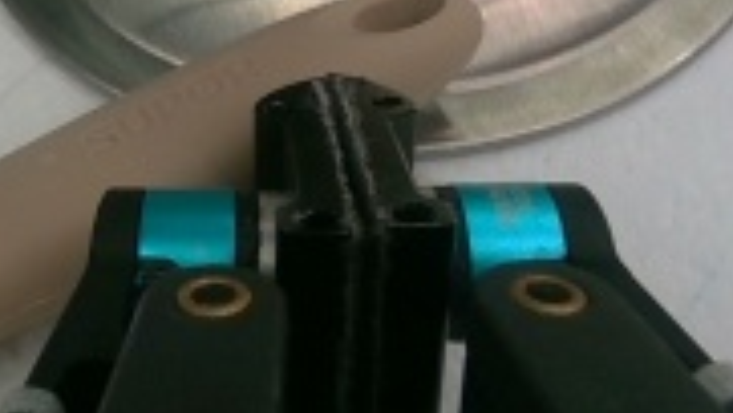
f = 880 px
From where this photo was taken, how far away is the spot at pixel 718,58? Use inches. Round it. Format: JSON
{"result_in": 5}
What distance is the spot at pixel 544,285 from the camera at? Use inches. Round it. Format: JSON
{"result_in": 3}
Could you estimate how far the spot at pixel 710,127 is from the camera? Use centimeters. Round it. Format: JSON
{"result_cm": 13}
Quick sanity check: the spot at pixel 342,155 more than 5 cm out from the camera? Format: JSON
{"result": true}
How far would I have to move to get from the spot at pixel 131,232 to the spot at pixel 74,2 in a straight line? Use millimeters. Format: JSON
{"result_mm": 77}
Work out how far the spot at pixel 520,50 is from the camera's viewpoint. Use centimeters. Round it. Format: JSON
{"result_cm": 13}
